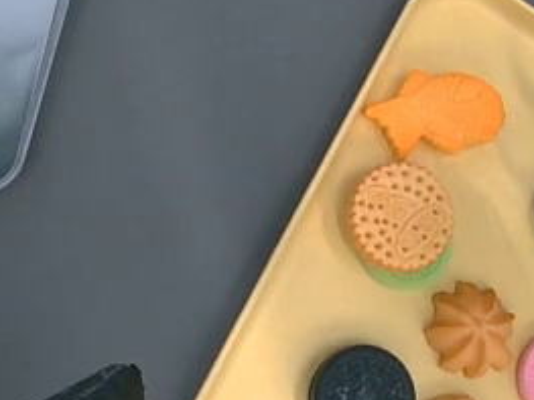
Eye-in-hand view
<question>Should a centred tool travel towards or away from the right side of the frame to grab the cookies? Answer in JSON.</question>
<answer>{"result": "towards"}</answer>
<question>Tapping the cookies on its right edge sends it which way, away from the centre or toward the centre of the image? Answer in JSON.</question>
<answer>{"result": "toward the centre"}</answer>
